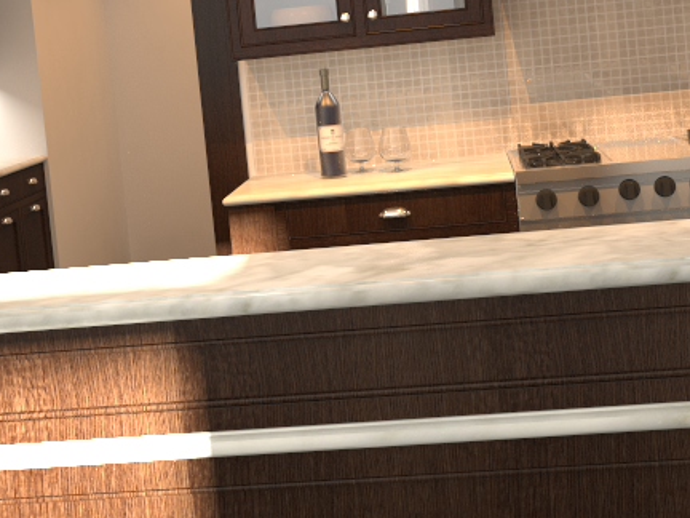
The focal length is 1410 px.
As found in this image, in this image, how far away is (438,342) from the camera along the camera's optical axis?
1.85 metres

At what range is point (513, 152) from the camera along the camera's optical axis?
16.6 ft

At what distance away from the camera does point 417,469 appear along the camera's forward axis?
73.8 inches

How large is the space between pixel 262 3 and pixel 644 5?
4.44 ft

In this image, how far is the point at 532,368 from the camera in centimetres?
185

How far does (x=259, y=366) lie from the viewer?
73.9 inches

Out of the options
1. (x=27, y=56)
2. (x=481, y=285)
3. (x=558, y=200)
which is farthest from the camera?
(x=27, y=56)

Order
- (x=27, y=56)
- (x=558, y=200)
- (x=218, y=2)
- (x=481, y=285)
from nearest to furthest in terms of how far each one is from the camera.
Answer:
1. (x=481, y=285)
2. (x=558, y=200)
3. (x=218, y=2)
4. (x=27, y=56)

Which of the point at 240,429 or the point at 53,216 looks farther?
the point at 53,216

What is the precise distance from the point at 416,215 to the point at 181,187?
445 centimetres

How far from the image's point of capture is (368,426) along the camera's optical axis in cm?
186

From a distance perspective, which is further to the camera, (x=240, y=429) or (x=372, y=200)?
(x=372, y=200)

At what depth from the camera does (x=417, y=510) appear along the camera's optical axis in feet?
6.21

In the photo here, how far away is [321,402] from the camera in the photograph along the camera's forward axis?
73.6 inches

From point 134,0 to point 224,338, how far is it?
23.2ft

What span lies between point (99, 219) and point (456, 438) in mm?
6570

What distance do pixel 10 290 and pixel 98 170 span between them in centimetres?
632

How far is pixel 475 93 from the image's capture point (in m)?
5.06

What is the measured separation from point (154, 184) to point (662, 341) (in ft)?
23.6

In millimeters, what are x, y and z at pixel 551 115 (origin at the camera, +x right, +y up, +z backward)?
(739, 513, -5058)

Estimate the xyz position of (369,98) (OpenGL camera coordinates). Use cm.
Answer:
(9, 58, -510)

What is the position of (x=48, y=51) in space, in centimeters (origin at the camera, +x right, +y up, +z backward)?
(-158, 110, -738)

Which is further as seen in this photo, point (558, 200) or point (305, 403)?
point (558, 200)
